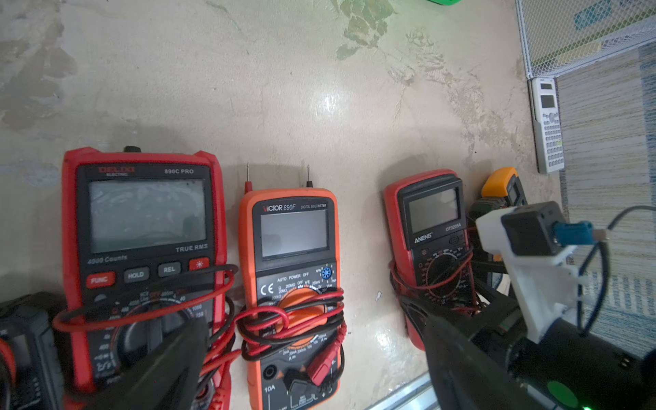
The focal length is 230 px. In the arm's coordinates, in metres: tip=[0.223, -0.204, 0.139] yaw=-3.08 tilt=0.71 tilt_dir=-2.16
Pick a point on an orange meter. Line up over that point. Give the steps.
Orange meter: pixel (288, 219)
Going straight down, the gripper lands at: (267, 281)
Gap right in the picture ≈ 0.015 m
Gap up in the picture ≈ 0.042 m
Picture right, in the arm's axes = (cos(yaw), sin(yaw)) = (cos(-3.08), sin(-3.08)) = (-0.998, -0.062)
Picture up, in the arm's axes = (-sin(yaw), cos(yaw)) = (0.062, -0.998)
Move = gap right * picture right + gap up * picture up = 0.015 * (-0.998, -0.062) + 0.042 * (0.062, -0.998) = (-0.012, -0.043) m
Goal = tip + move = (0.223, -0.204) + (-0.012, -0.043) = (0.211, -0.247) m
Length of the move = sqrt((-0.012)^2 + (-0.043)^2) = 0.045 m
Lined up already (within 0.02 m)? 0.045 >= 0.02, so no
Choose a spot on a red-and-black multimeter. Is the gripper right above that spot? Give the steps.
Red-and-black multimeter: pixel (424, 200)
Going straight down, the gripper lands at: (267, 281)
Gap right in the picture ≈ 0.177 m
Gap up in the picture ≈ 0.061 m
Picture right, in the arm's axes = (cos(yaw), sin(yaw)) = (cos(-3.08), sin(-3.08)) = (-0.998, -0.062)
Picture up, in the arm's axes = (-sin(yaw), cos(yaw)) = (0.062, -0.998)
Move = gap right * picture right + gap up * picture up = 0.177 * (-0.998, -0.062) + 0.061 * (0.062, -0.998) = (-0.173, -0.072) m
Goal = tip + move = (0.223, -0.204) + (-0.173, -0.072) = (0.050, -0.276) m
Length of the move = sqrt((-0.173)^2 + (-0.072)^2) = 0.187 m
Lined up (within 0.02 m)? 0.187 >= 0.02, so no
